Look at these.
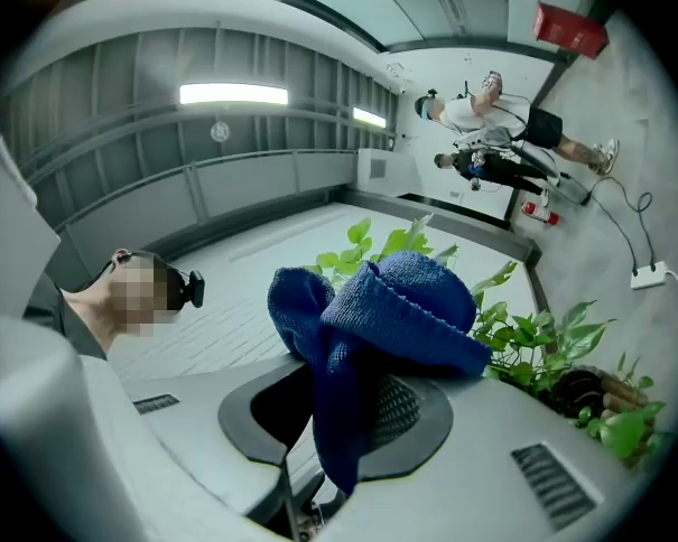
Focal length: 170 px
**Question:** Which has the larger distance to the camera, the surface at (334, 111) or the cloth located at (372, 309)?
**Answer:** the surface at (334, 111)

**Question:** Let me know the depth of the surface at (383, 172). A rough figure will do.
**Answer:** 11 ft

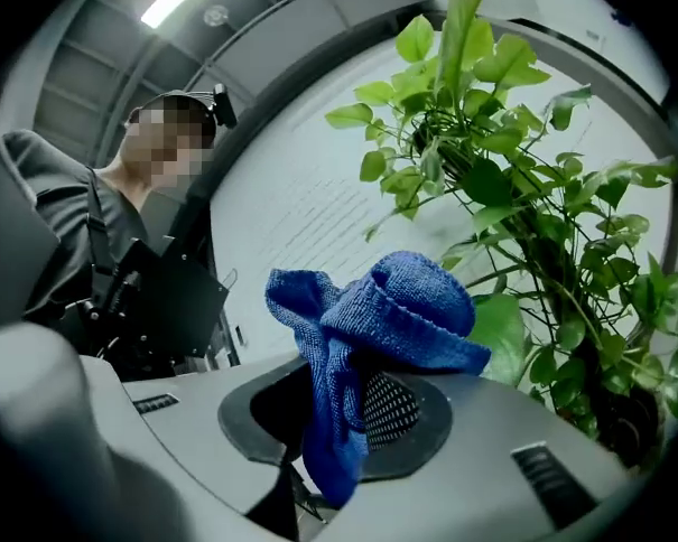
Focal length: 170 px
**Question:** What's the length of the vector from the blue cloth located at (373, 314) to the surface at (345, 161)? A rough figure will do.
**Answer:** 4 ft

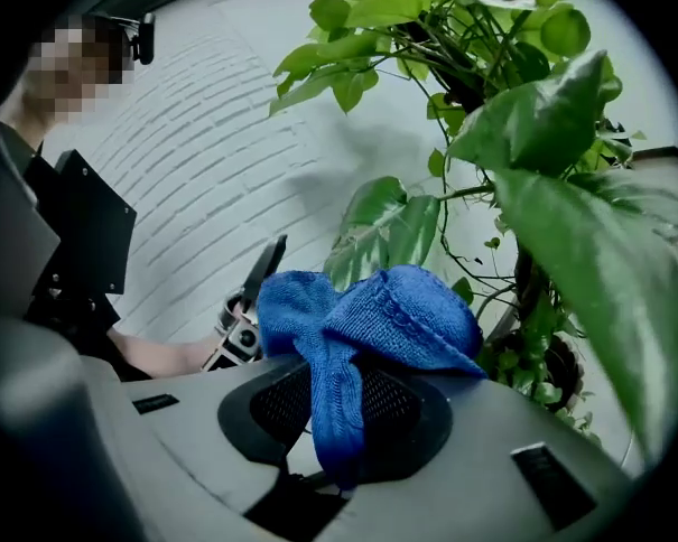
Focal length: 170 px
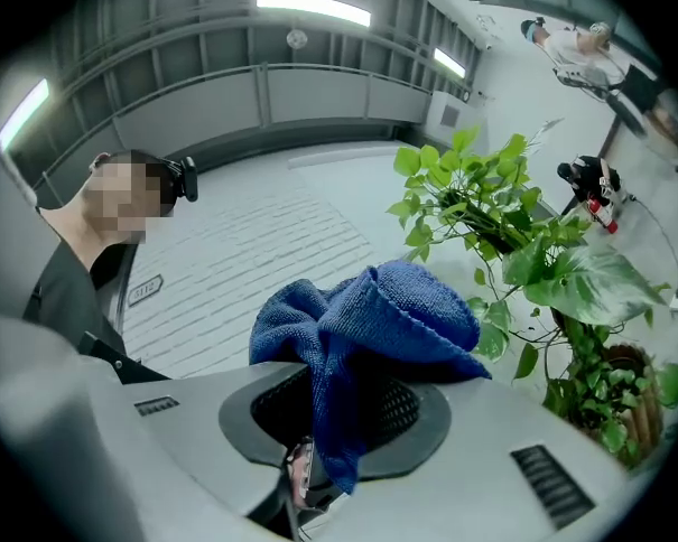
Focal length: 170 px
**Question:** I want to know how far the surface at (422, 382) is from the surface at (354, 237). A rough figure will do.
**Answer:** 3 ft

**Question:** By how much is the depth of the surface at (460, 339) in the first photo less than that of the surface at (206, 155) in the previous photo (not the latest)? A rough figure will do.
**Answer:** 1 ft

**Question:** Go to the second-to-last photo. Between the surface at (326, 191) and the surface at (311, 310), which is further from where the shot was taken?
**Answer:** the surface at (326, 191)

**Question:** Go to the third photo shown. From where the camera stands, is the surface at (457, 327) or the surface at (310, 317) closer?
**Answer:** the surface at (457, 327)

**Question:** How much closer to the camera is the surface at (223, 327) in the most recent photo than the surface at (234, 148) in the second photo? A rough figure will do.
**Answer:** 4 ft

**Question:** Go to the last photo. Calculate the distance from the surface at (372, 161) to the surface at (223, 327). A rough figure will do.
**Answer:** 7 ft

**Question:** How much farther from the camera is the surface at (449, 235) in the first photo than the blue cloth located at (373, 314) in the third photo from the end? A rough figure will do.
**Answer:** 7 ft

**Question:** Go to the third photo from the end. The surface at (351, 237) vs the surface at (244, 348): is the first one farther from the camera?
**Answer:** no

